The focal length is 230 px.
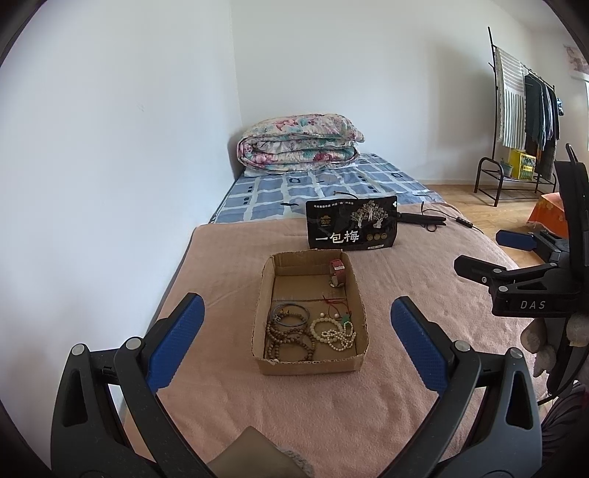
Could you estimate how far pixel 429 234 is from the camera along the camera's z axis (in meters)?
0.617

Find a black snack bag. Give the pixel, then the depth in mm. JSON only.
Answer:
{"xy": [351, 228], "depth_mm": 562}

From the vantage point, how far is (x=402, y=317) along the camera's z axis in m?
0.096

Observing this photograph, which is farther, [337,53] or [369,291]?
[337,53]

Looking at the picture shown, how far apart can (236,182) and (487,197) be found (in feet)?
7.200

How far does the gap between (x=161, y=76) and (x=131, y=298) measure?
0.588 metres

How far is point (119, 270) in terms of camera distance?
34.0 centimetres

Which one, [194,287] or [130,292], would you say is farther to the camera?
[194,287]

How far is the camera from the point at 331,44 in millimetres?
1282

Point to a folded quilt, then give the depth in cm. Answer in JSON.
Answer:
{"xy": [298, 143], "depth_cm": 123.4}

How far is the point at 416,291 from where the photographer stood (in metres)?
0.432

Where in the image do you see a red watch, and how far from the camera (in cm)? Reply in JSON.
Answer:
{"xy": [336, 272], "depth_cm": 43.8}

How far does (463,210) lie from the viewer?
1413 mm

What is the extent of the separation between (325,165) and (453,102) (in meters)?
1.524

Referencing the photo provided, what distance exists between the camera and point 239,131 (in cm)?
147.1

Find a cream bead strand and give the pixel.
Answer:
(332, 332)

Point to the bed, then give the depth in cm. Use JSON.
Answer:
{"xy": [405, 286], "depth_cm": 45.0}

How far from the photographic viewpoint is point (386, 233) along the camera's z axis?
0.560 metres

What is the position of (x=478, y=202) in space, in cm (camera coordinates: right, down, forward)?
(160.2, -25.7, 150.2)

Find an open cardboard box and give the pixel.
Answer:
(309, 362)

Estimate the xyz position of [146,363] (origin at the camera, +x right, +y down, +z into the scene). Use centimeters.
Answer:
(-5.5, 4.9, 6.0)

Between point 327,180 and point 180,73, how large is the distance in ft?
2.772
